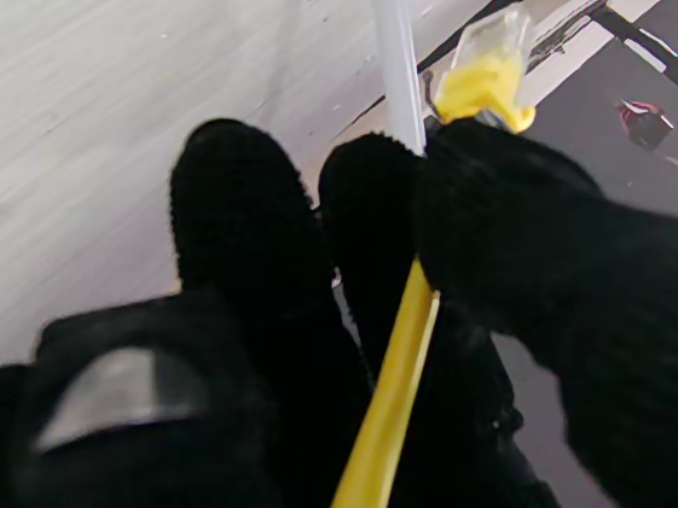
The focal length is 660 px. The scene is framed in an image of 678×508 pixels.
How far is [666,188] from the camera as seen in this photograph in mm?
649

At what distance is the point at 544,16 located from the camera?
28.00 inches

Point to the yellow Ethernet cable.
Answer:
(369,462)

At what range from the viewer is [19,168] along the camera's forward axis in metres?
0.229

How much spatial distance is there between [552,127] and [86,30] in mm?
544

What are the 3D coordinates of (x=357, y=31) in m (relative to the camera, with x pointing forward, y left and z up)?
(0.387, -0.011, 0.133)

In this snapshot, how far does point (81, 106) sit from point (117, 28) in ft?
0.108

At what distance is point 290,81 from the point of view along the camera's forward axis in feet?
1.214

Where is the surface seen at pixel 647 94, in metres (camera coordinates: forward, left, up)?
(0.699, -0.338, 0.175)

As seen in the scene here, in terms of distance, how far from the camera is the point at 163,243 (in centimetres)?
41.0

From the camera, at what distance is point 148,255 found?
1.324 feet

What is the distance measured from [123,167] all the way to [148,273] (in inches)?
6.13

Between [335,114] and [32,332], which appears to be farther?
[335,114]

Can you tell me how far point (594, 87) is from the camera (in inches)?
27.11

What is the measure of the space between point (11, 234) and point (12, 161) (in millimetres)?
47

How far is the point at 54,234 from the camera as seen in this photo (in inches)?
11.33
